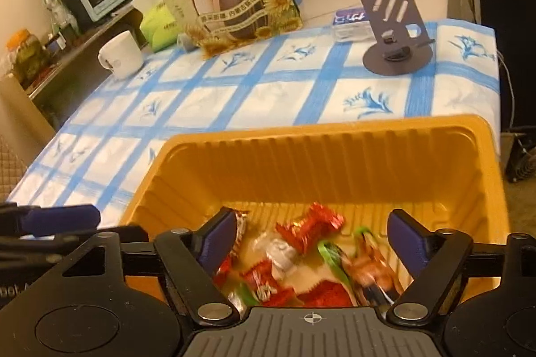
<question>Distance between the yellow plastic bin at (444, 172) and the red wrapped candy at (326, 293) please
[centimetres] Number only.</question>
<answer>12.0</answer>
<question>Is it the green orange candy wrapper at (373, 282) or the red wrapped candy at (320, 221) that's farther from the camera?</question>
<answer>red wrapped candy</answer>
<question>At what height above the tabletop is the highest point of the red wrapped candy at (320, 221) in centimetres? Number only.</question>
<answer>2.3</answer>
